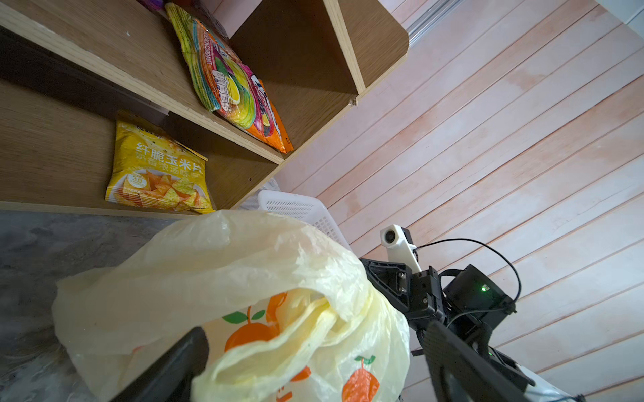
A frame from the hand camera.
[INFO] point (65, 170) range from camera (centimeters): 23.4
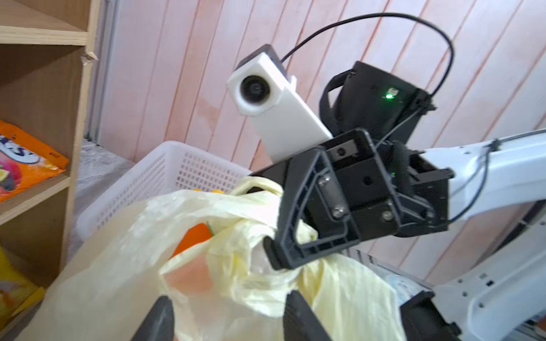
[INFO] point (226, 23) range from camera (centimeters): 61.3
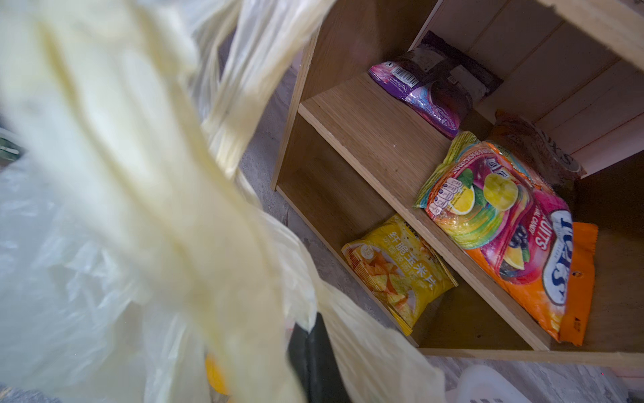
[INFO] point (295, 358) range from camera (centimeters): 6.9
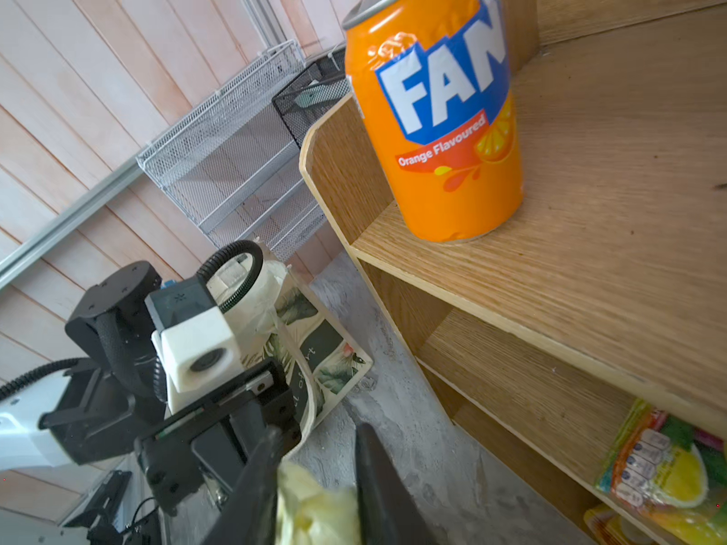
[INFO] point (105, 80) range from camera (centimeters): 45.9
